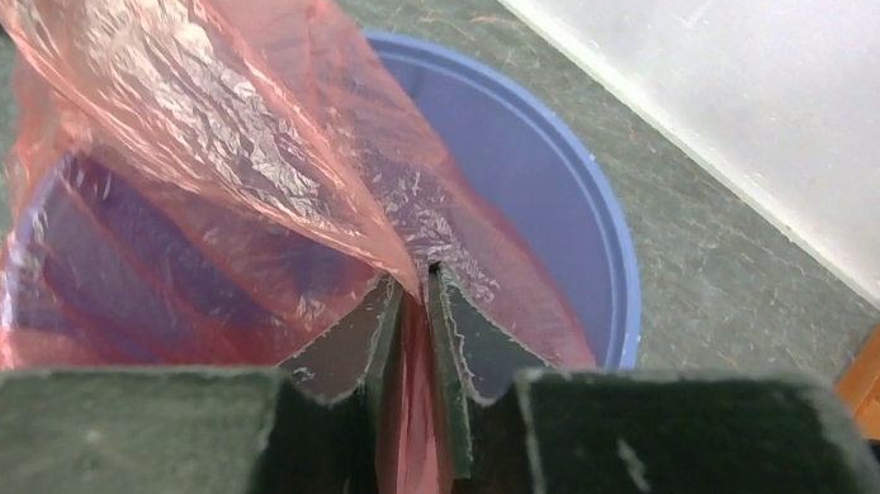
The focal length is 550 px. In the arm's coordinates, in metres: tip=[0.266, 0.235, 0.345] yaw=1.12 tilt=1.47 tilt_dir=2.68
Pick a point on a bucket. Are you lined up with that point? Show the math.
Bucket: pixel (524, 158)
Where the gripper would land if lowered straight down: (362, 464)
Offset right in the picture ≈ 0.065 m
Offset up in the picture ≈ 0.109 m
Picture right, in the arm's axes = (cos(yaw), sin(yaw)) = (cos(1.12), sin(1.12)) = (0.436, 0.900)
Picture up, in the arm's axes = (-sin(yaw), cos(yaw)) = (-0.900, 0.436)
Move = offset right * picture right + offset up * picture up = 0.065 * (0.436, 0.900) + 0.109 * (-0.900, 0.436) = (-0.070, 0.106) m
New position = tip + move = (0.266, 0.235) + (-0.070, 0.106) = (0.196, 0.341) m
Distance to move = sqrt((-0.070)^2 + 0.106^2) = 0.127 m
Lined up (within 0.02 m)? 0.127 >= 0.02, so no
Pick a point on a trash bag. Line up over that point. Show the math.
Trash bag: pixel (236, 177)
Where the gripper would land if lowered straight down: (362, 464)
Offset right in the picture ≈ -0.052 m
Offset up in the picture ≈ 0.028 m
Picture right, in the arm's axes = (cos(yaw), sin(yaw)) = (cos(1.12), sin(1.12)) = (0.436, 0.900)
Picture up, in the arm's axes = (-sin(yaw), cos(yaw)) = (-0.900, 0.436)
Move = offset right * picture right + offset up * picture up = -0.052 * (0.436, 0.900) + 0.028 * (-0.900, 0.436) = (-0.048, -0.035) m
New position = tip + move = (0.266, 0.235) + (-0.048, -0.035) = (0.218, 0.200) m
Distance to move = sqrt((-0.048)^2 + (-0.035)^2) = 0.059 m
Already lined up (within 0.02 m)? 0.059 >= 0.02, so no
